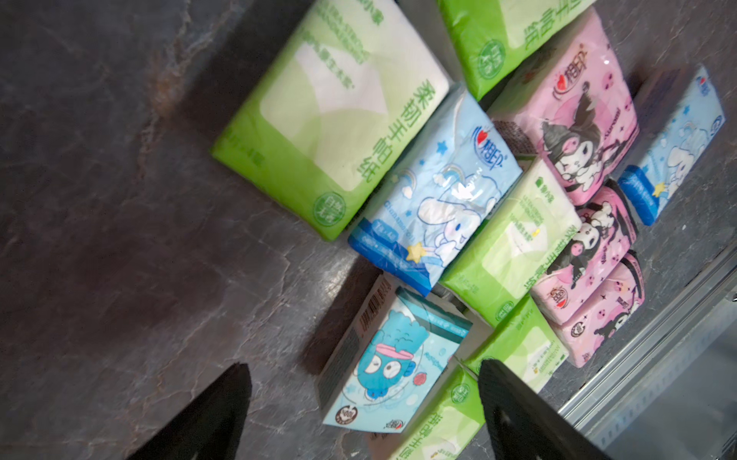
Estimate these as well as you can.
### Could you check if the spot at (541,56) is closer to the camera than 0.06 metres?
No.

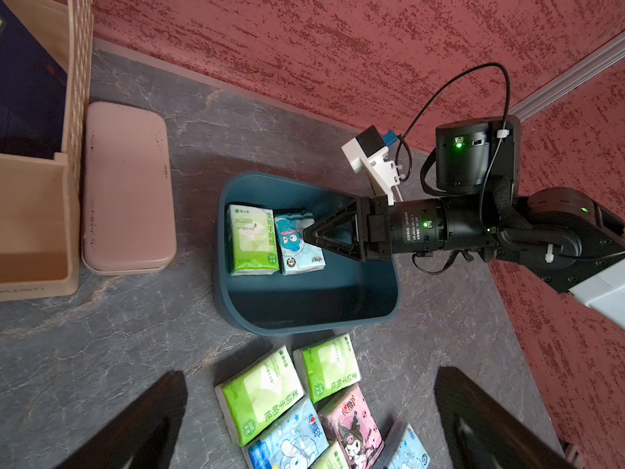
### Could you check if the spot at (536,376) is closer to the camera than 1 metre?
Yes.

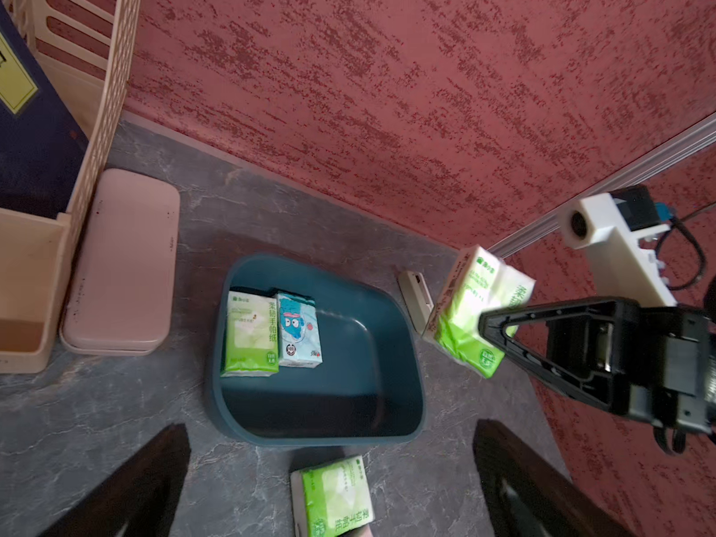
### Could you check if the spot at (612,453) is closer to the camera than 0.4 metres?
No.

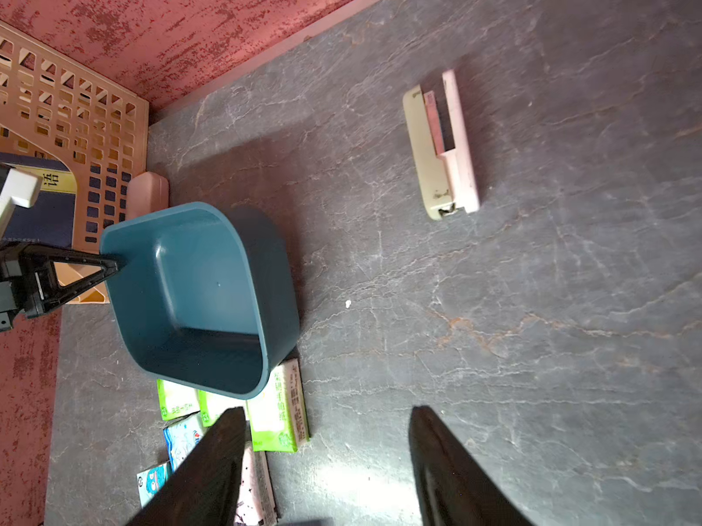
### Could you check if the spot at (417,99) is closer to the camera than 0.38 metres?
Yes.

